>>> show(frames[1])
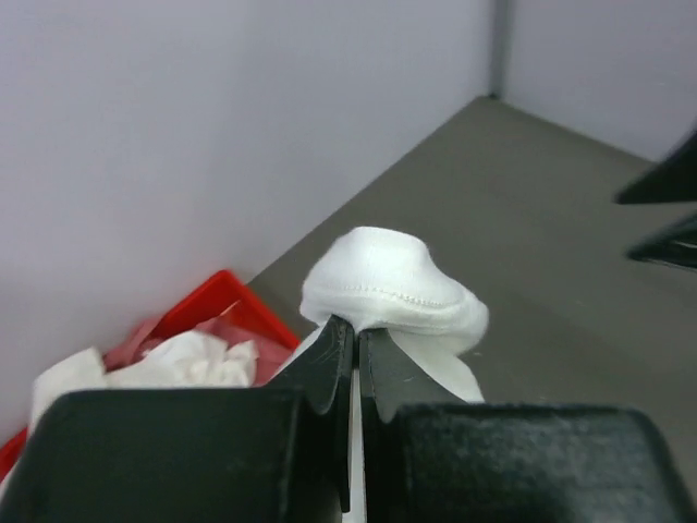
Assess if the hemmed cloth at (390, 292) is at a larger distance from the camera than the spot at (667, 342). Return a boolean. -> false
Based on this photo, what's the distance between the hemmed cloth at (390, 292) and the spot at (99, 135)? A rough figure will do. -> 20 inches
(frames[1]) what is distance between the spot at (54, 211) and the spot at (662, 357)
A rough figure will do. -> 33 inches
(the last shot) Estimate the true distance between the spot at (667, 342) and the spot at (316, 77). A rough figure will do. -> 26 inches
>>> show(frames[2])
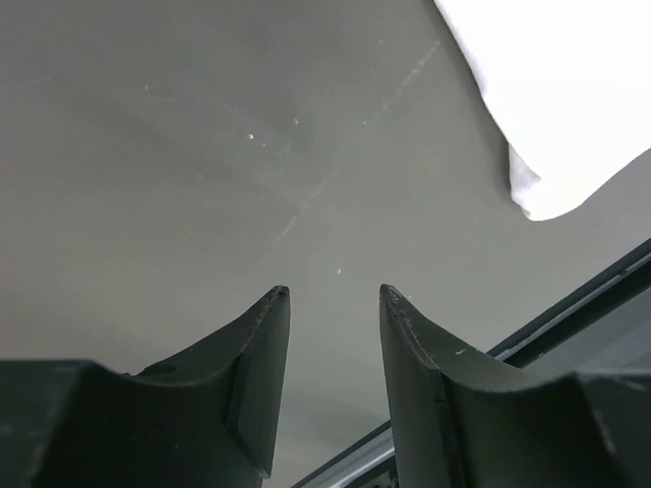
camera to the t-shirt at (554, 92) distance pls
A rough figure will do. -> 7 inches
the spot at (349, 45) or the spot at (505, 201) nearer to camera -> the spot at (349, 45)
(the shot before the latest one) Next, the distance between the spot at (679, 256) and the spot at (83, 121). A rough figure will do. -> 24 inches
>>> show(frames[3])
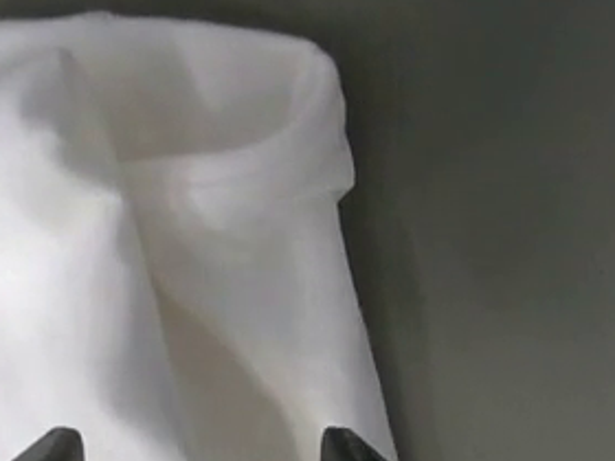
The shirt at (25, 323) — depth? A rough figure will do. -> 7 inches
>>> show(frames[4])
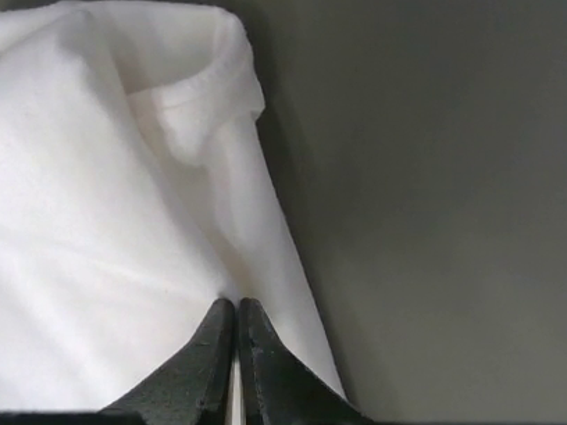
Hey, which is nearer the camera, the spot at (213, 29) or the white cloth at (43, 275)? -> the spot at (213, 29)
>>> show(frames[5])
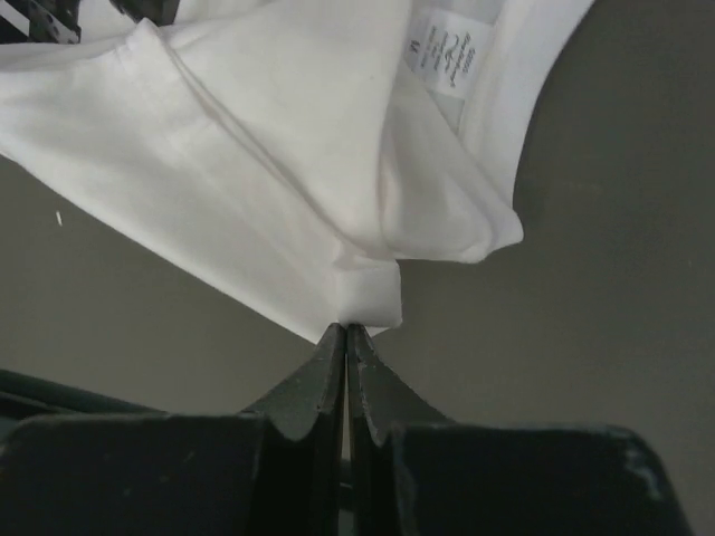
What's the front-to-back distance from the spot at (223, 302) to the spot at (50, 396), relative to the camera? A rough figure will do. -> 2 inches
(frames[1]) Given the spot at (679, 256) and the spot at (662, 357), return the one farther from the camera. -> the spot at (662, 357)
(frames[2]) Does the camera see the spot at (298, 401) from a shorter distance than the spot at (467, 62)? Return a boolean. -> false
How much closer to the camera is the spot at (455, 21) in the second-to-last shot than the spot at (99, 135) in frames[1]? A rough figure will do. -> 15 inches
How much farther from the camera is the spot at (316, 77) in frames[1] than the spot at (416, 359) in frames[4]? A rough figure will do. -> 20 inches
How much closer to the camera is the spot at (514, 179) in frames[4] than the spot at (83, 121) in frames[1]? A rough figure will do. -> 14 inches
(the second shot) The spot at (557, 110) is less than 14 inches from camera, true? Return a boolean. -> true
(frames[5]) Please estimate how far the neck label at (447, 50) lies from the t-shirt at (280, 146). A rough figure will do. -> 3 inches
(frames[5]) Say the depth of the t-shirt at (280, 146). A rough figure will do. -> 7 inches
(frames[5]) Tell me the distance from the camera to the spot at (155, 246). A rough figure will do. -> 7 inches
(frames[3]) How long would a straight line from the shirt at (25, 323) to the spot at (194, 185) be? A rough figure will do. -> 2 inches
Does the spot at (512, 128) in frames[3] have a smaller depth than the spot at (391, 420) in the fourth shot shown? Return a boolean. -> true
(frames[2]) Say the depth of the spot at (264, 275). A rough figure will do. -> 9 inches
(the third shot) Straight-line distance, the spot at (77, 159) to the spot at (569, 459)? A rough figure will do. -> 4 inches
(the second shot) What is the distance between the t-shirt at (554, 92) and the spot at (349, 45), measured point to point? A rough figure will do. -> 4 inches
